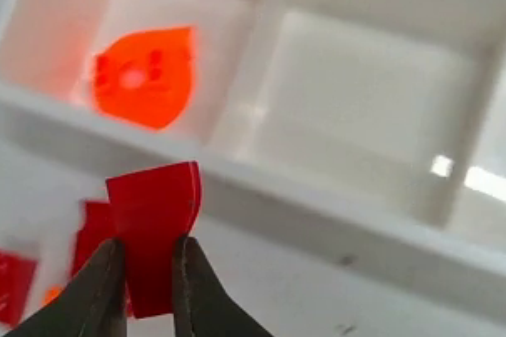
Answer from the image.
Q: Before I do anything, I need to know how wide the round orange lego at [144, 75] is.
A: 4.3 cm
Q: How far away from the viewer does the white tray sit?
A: 25.0 cm
